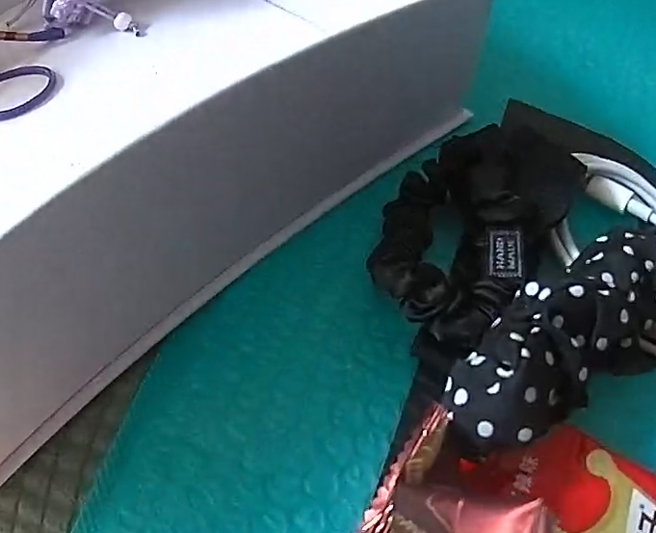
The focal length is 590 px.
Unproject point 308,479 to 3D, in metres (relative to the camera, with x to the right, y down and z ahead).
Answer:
(-0.005, 0.048, 0.130)

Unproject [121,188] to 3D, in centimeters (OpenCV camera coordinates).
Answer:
(-4.0, -1.7, 11.2)

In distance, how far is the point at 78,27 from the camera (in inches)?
9.26

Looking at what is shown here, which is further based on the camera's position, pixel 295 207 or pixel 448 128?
pixel 448 128

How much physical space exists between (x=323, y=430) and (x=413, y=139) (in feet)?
0.33

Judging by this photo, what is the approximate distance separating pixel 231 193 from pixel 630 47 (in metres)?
0.22

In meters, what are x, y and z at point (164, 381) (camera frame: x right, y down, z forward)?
(-0.042, 0.027, 0.143)

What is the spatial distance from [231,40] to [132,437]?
0.519ft

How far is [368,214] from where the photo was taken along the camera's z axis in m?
0.17

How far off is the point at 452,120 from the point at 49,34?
0.575ft

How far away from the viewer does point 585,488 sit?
123 millimetres

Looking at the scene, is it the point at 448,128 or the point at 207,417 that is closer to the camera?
the point at 207,417

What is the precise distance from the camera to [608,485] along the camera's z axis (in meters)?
0.12

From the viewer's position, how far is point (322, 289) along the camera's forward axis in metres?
0.16

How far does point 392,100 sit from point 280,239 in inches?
1.97

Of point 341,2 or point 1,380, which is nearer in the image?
point 1,380

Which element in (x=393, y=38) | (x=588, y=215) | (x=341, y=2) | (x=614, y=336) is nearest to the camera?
(x=614, y=336)

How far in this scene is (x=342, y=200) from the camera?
0.18 meters

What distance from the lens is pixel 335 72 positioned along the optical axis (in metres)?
0.14

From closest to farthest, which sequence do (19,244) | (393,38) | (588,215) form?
(19,244) → (393,38) → (588,215)

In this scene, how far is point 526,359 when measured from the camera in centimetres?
11.4

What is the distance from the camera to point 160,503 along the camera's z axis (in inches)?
4.95

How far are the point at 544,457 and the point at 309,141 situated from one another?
0.10 m
